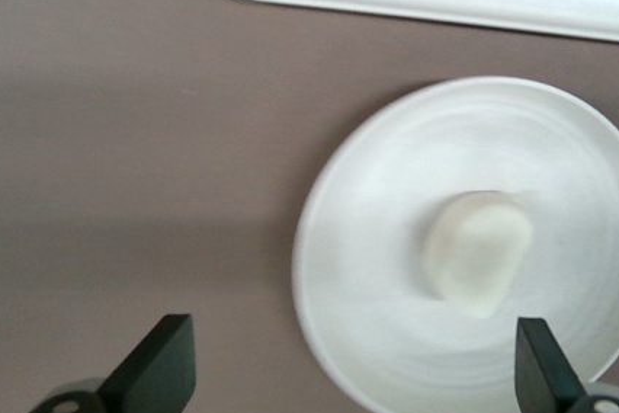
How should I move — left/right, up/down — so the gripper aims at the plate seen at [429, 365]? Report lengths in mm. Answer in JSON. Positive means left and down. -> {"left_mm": -32, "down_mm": 77}
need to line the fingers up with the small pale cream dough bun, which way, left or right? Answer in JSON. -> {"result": "right"}
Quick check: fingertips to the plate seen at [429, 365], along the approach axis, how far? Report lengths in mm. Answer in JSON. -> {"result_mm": 143}
